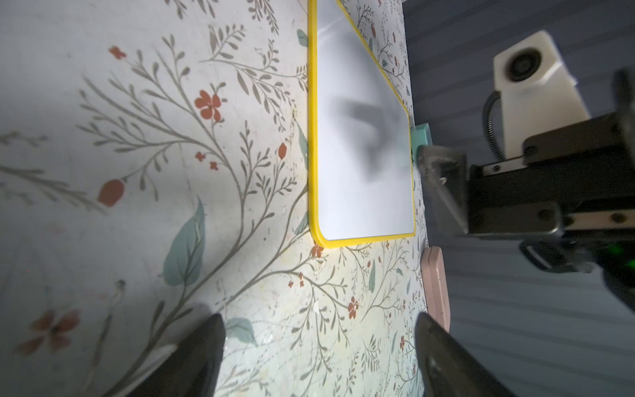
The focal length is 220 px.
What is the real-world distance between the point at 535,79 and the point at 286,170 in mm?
186

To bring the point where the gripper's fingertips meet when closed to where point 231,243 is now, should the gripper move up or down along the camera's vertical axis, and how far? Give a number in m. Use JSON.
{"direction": "up", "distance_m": 0.031}

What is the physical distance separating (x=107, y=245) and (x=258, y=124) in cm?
8.2

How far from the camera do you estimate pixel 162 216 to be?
0.083 meters

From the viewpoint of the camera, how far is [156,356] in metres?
0.078

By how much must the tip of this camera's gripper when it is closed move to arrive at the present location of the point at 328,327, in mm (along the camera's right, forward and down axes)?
(9, 70, 39)

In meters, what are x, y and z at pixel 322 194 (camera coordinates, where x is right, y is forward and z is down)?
(0.004, 0.168, -0.003)

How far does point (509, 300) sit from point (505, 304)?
0.039 feet

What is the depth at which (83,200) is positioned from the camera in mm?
66

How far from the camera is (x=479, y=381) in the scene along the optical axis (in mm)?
61

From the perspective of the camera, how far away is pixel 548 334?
452 mm

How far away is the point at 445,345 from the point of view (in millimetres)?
74

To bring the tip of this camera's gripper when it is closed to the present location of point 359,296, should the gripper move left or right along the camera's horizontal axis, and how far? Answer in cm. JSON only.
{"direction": "right", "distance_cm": 4.0}

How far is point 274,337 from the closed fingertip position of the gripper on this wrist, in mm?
42

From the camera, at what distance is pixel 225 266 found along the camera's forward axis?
102 mm

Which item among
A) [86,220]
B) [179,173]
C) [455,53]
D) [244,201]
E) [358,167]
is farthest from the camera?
[455,53]

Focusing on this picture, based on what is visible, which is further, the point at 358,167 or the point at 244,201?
the point at 358,167

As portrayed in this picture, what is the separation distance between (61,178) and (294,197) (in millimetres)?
100

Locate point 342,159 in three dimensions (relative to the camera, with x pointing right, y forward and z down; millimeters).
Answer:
(23, 200, -32)

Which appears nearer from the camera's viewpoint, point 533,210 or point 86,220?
point 86,220

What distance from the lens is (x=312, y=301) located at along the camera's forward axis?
0.152 m

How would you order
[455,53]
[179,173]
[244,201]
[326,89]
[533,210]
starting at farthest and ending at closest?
[455,53] → [326,89] → [533,210] → [244,201] → [179,173]

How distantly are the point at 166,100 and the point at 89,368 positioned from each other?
0.085 metres

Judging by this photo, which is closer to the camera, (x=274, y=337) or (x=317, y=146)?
(x=274, y=337)

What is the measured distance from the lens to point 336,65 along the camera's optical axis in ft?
0.665

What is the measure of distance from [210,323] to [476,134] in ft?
1.863

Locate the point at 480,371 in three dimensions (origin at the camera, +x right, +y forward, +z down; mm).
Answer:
(48, 65, 47)
